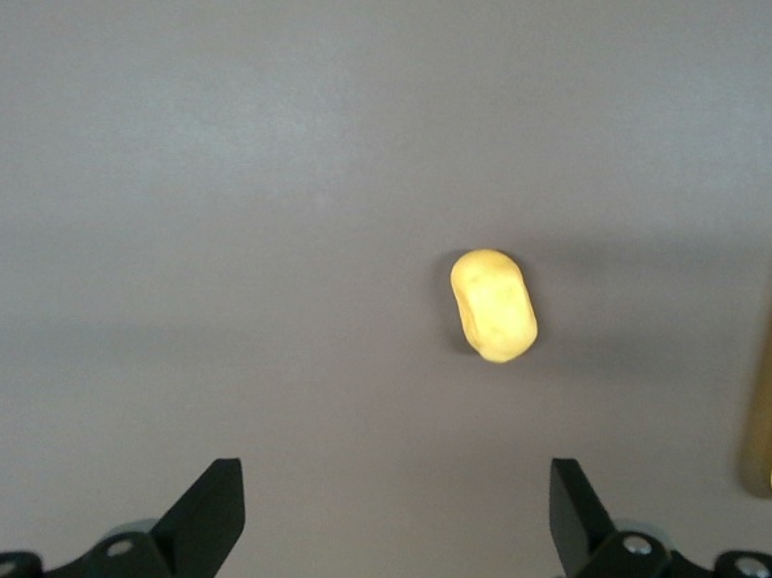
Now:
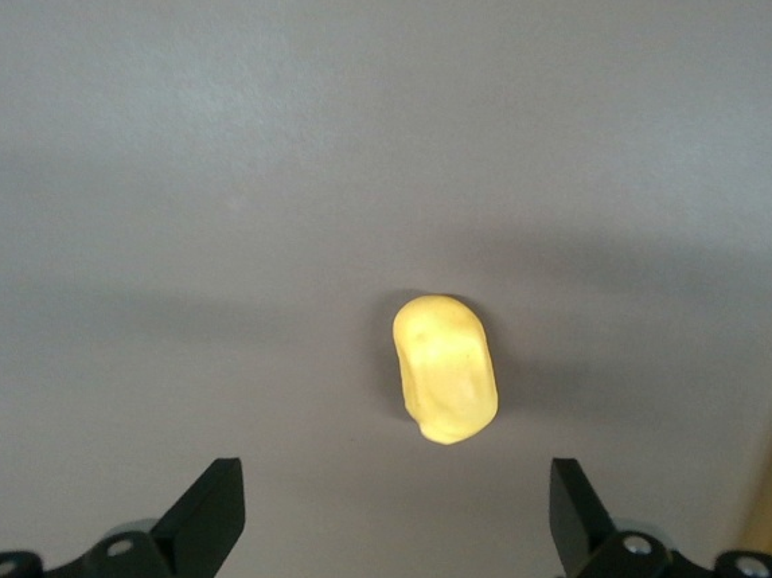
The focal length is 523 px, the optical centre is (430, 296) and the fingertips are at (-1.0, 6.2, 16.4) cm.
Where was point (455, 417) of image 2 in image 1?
[506, 338]
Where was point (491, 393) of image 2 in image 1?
[531, 318]
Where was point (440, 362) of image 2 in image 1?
[490, 296]
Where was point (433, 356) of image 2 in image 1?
[485, 293]
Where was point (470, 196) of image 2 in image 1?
[498, 173]
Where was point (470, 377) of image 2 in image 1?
[514, 306]
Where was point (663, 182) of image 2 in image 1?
[646, 144]
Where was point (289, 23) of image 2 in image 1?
[350, 60]
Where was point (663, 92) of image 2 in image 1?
[638, 75]
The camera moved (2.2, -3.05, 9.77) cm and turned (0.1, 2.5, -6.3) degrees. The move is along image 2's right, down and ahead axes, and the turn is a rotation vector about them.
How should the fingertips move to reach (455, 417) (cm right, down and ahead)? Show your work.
In image 1: (506, 338)
Lens distortion: small
With the camera's turn undone = (506, 338) rotated by (-0.1, -2.5, 6.3) degrees = (478, 345)
Shift in y = 345 - 417 = -72 px
Pixels from centre = 345 - 296 = 49 px
Depth = (focal length * move down - pixels from centre * move ahead) / shift = (523 * (-3.05) - 49 * 9.77) / (-72) = (-1595.15 - 478.73) / (-72) = -2073.88 / (-72) = 28.8 cm
Right of the camera = (x - centre x) * depth / focal length = (455 - 430) * 28.8 / 523 = 1.4 cm
Down from the camera = (y - centre y) * depth / focal length = (417 - 296) * 28.8 / 523 = 6.7 cm
From the fingertips = (right, down, depth) - fingertips = (1.4, 6.7, 28.8) - (-1.0, 6.2, 16.4) = (2.4, 0.5, 12.4) cm
Is that point where the fingertips would close? no
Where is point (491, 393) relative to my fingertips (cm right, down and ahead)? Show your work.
In image 1: (531, 318)
Lens distortion: small
With the camera's turn undone = (531, 318) rotated by (-0.1, -2.5, 6.3) degrees = (505, 328)
Shift in y = 328 - 393 = -65 px
Pixels from centre = 328 - 296 = 32 px
Depth = (focal length * move down - pixels from centre * move ahead) / shift = (523 * (-3.05) - 32 * 9.77) / (-65) = (-1595.15 - 312.64) / (-65) = -1907.79 / (-65) = 29.4 cm
Right of the camera = (x - centre x) * depth / focal length = (491 - 430) * 29.4 / 523 = 3.4 cm
Down from the camera = (y - centre y) * depth / focal length = (393 - 296) * 29.4 / 523 = 5.5 cm
From the fingertips = (right, down, depth) - fingertips = (3.4, 5.5, 29.4) - (-1.0, 6.2, 16.4) = (4.4, -0.7, 13.0) cm
Is that point where the fingertips would close? no
